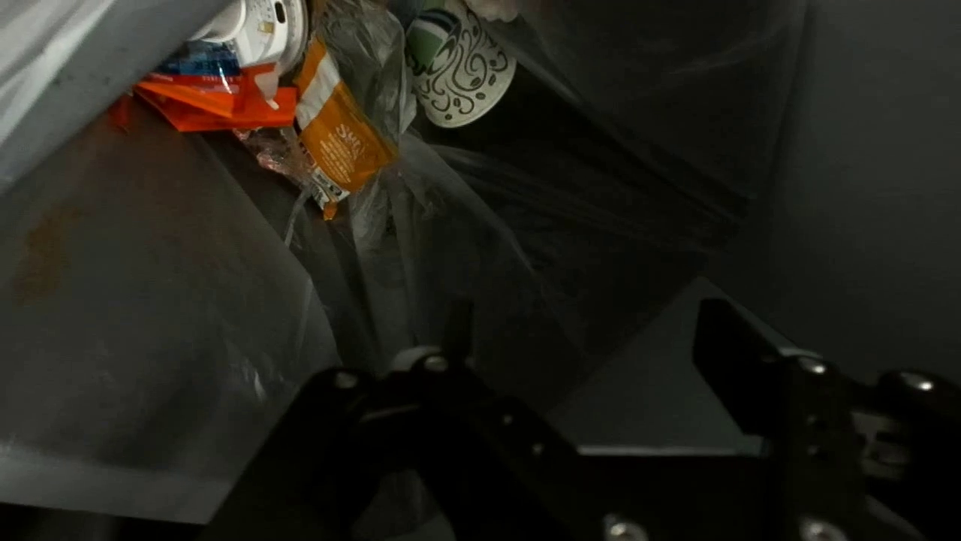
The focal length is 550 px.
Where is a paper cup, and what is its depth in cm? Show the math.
Location: (462, 66)
Endpoints: (415, 93), (485, 31)
Size in pixels = √((485 - 415)² + (93 - 31)²) = 94 px
Real size ≈ 6.8 cm
Depth = focal length × real size / size in pixels = 550 × 6.8 / 94 = 39.8 cm
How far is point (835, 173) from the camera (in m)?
0.36
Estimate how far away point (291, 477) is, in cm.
8.7
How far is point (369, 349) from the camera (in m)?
0.41
